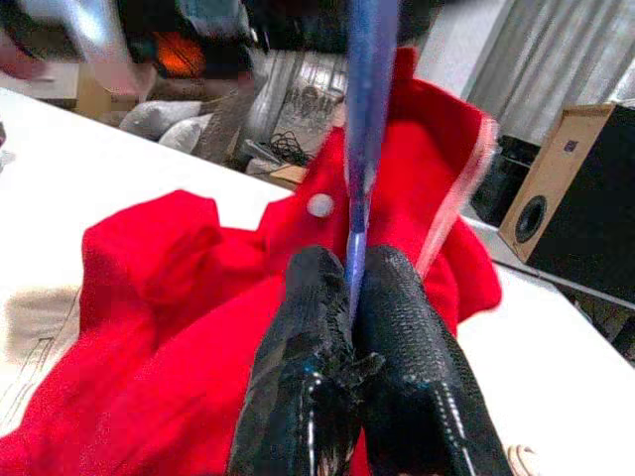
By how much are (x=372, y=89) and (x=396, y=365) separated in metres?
0.042

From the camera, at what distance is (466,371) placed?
60 mm

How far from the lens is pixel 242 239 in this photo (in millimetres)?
391

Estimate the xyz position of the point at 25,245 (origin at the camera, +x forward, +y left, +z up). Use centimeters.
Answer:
(33.9, 24.8, -1.0)

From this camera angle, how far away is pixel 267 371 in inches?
2.36

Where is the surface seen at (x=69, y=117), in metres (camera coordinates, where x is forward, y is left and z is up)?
(0.768, 0.475, 0.224)

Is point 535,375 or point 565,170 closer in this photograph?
point 535,375

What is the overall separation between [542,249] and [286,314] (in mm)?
883

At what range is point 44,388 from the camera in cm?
20.0

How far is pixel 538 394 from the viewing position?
15.70 inches

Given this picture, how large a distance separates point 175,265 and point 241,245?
0.227ft

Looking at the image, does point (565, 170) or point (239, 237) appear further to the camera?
point (565, 170)

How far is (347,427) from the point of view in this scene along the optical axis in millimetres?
59

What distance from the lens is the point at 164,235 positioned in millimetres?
347

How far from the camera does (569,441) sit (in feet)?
1.133

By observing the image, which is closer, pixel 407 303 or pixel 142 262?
pixel 407 303

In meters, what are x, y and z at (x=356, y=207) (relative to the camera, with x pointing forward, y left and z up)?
(0.079, -0.008, 0.005)

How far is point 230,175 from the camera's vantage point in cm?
76.4

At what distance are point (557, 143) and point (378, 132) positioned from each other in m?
0.998

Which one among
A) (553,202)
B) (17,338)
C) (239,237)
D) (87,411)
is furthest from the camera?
(553,202)

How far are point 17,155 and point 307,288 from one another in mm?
595

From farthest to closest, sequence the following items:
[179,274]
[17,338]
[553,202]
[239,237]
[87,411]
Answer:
[553,202] > [239,237] > [179,274] > [17,338] > [87,411]

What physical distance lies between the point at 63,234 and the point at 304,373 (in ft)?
1.305
